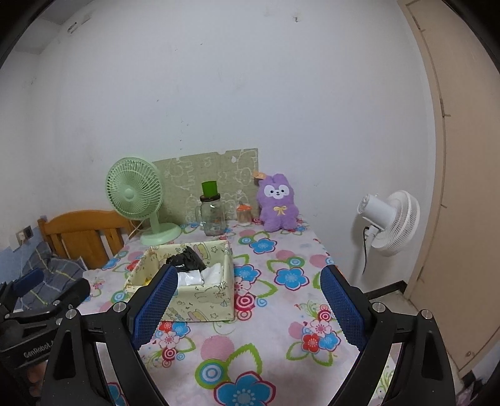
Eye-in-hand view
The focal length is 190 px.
The real-world width of the purple plush bunny at column 275, row 195 is close to 122 millimetres.
The 3D distance between the white fan at column 394, row 219 and the box at column 207, row 302 comes to 741 millimetres.
